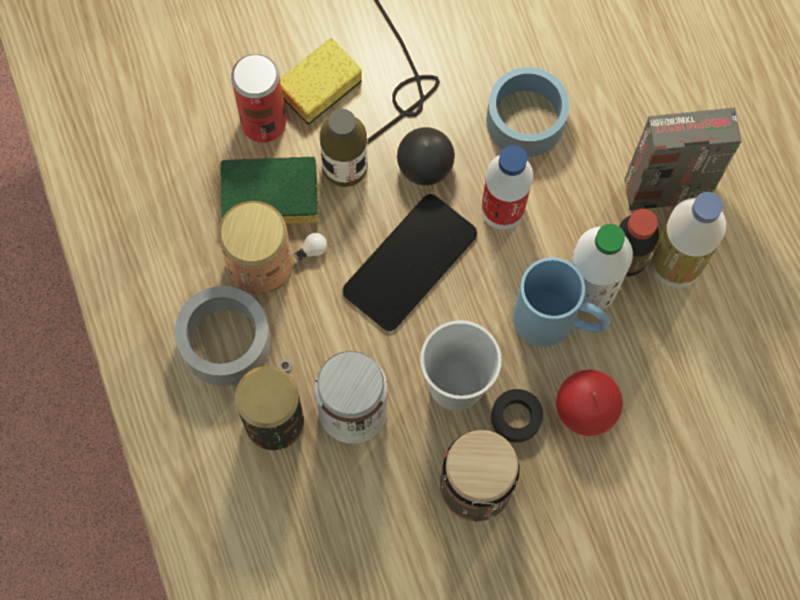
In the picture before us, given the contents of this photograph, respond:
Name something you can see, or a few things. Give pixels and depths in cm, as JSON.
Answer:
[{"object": "bottle", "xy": [507, 188], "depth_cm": 171.6}, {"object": "sponge", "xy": [320, 80], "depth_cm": 184.4}]

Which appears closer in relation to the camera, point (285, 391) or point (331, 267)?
point (285, 391)

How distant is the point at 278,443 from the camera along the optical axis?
1.715 meters

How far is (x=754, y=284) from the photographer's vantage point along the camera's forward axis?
1812 mm

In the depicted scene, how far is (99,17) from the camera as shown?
190.3cm

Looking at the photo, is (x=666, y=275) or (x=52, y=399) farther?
(x=52, y=399)

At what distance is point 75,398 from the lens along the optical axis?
2471mm

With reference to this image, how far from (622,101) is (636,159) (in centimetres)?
13.8

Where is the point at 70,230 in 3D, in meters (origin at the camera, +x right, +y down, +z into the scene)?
(-0.377, -0.080, 1.823)

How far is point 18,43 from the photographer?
1892mm

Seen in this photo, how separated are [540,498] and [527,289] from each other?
9.14 inches

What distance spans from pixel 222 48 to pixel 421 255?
1.155 feet

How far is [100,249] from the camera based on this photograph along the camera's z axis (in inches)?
71.54

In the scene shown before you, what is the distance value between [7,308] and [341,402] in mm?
1047

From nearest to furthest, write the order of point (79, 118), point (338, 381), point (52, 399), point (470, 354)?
point (338, 381)
point (470, 354)
point (79, 118)
point (52, 399)

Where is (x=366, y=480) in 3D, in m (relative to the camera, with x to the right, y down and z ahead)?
(-0.037, 0.197, 1.742)

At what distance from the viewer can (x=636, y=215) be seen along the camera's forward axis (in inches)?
67.26

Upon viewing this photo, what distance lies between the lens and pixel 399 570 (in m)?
1.713
